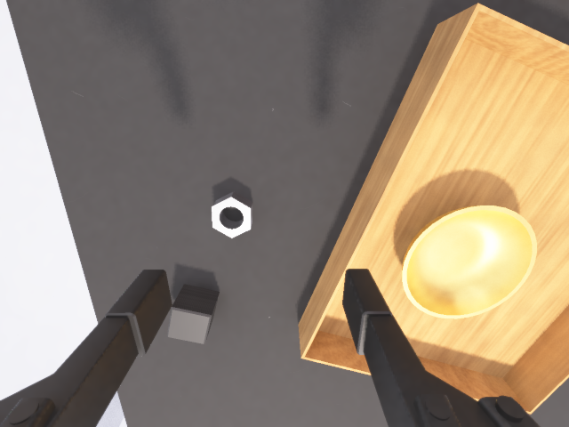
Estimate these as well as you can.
What's the distance to the tray at (452, 165) from the camera position (cm)?

18 cm.

I'm wondering how far the spot at pixel (253, 358) is from the spot at pixel (396, 317). [cm]

13 cm.

Is the bowl at (468, 261) less than 10 cm from the camera? Yes or no?

No.

From where this photo was taken, how far away is the block at (192, 314) (cm)?

19 cm.

Does the gap between the lens and the nut at (229, 224) exceed 9 cm? Yes or no?

Yes.

Estimate the camera's range to the spot at pixel (332, 357). [cm]

21 cm.

What is the distance between the camera and the spot at pixel (245, 375) (cm)?

25 cm.

